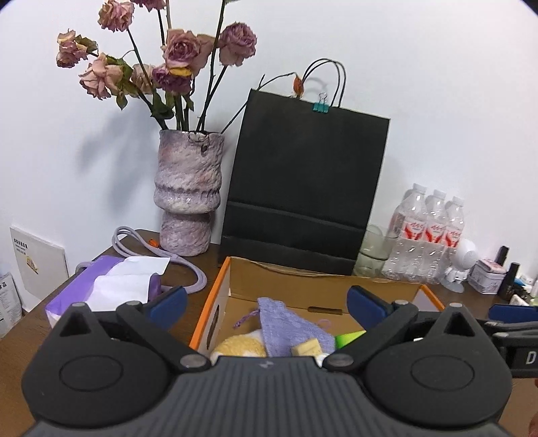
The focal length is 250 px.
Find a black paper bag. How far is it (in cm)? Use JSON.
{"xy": [305, 175], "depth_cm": 42.3}
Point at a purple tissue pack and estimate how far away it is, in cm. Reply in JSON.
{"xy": [77, 290], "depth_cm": 21.3}
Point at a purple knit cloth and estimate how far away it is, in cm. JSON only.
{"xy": [284, 329], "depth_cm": 26.1}
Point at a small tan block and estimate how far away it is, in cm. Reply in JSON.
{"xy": [311, 348], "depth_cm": 24.0}
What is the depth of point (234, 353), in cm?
20.9
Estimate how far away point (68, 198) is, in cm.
58.9
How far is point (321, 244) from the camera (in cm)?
45.2
